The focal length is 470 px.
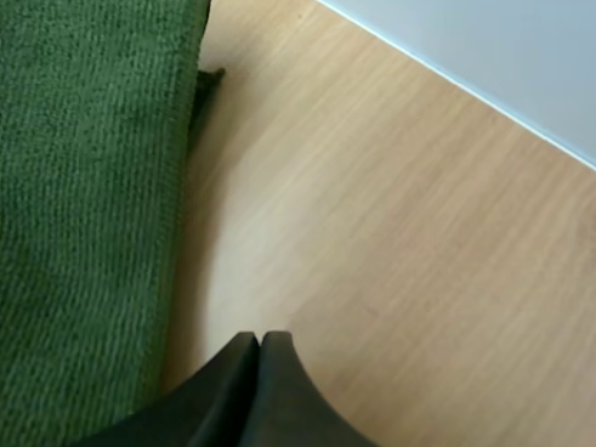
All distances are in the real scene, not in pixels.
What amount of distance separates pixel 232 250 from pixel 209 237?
10 mm

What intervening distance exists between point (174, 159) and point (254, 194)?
0.029 metres

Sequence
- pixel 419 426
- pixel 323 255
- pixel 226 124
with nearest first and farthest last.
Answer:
pixel 419 426
pixel 323 255
pixel 226 124

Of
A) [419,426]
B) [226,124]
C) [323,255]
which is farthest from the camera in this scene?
[226,124]

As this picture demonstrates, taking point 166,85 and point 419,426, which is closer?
point 419,426

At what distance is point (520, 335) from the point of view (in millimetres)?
129

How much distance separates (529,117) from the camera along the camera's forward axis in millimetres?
148

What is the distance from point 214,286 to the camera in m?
0.155

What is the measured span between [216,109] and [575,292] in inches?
5.36

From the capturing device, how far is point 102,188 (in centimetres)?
14.3

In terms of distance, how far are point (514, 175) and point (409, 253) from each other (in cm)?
4.1

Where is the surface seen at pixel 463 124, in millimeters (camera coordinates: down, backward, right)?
(-33, -154, 55)

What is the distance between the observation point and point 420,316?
137 mm

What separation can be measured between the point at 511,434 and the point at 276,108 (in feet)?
0.421

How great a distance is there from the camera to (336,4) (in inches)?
7.16

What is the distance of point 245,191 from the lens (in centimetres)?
16.5

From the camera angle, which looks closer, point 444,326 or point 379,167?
point 444,326

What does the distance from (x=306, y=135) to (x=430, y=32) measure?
5.7cm

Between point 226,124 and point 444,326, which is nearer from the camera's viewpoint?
point 444,326

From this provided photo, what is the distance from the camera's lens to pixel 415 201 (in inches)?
5.88

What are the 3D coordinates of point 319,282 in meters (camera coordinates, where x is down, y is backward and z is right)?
(0.018, -0.148, 0.007)

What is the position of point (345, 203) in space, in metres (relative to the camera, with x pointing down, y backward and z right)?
(-0.007, -0.155, 0.016)

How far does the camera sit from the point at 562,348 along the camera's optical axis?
12.5 cm
